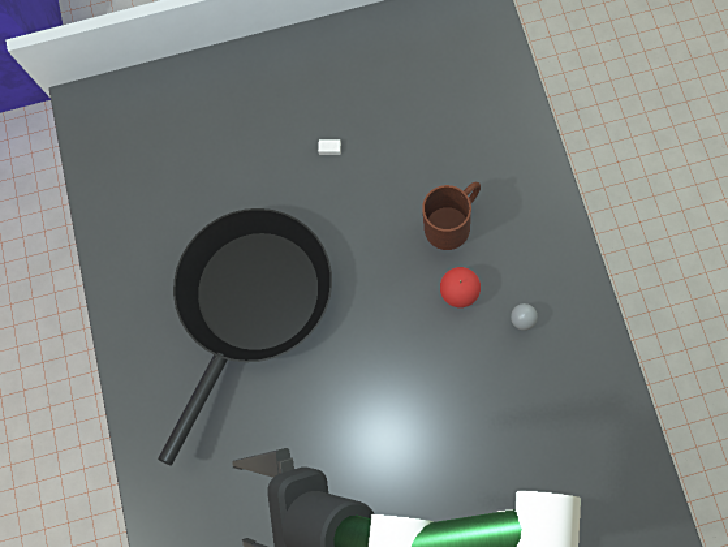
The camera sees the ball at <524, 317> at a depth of 5 feet.
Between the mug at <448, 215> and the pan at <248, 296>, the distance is 1 foot.
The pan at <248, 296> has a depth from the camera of 5 feet.
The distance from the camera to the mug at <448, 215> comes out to 5 feet.
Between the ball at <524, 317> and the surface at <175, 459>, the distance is 2 feet.
